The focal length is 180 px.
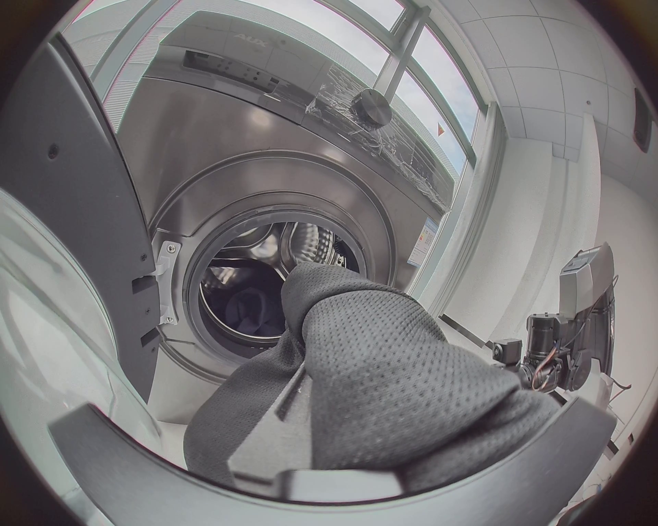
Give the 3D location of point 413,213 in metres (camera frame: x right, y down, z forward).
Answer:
(0.166, -0.095, 0.319)

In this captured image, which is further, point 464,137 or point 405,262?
point 464,137

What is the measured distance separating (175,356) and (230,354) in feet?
0.336

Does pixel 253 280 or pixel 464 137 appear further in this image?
pixel 464 137

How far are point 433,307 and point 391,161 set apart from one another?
2.051 m

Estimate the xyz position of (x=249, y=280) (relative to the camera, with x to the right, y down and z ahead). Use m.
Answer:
(-0.249, 0.055, 0.534)

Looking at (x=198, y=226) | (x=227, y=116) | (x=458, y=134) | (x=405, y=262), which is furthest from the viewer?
(x=458, y=134)

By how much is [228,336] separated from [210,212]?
25.1cm

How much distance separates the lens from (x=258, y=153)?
17.8 cm

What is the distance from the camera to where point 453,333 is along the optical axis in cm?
182.1

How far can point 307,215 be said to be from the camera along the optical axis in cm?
23.8

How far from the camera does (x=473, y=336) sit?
1.691 m

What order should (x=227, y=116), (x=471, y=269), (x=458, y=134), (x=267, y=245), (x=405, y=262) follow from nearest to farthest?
(x=227, y=116), (x=405, y=262), (x=267, y=245), (x=458, y=134), (x=471, y=269)

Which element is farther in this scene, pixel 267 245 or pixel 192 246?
pixel 267 245

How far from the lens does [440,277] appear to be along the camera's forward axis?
1.715m

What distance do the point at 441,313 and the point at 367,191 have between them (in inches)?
94.40

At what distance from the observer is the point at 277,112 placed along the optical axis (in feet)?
0.527

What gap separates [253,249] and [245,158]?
0.352 m

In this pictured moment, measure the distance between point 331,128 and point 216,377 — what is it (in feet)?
1.539

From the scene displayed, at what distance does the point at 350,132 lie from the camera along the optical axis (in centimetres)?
20.3

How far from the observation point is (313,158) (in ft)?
0.679

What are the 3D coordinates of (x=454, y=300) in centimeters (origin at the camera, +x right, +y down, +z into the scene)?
(163.5, 48.7, 197.5)

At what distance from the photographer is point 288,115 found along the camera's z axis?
167mm
